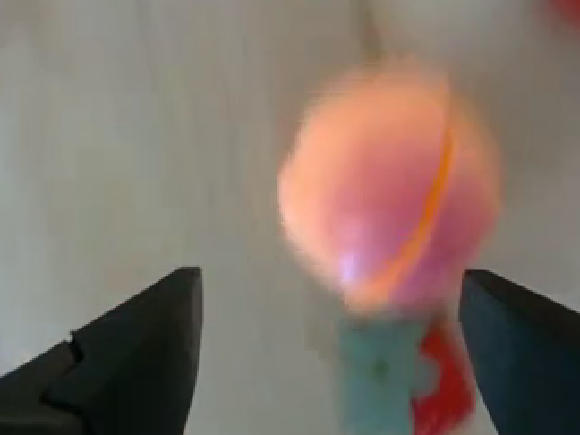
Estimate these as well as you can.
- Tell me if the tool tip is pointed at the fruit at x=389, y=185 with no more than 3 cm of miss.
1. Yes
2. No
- 1
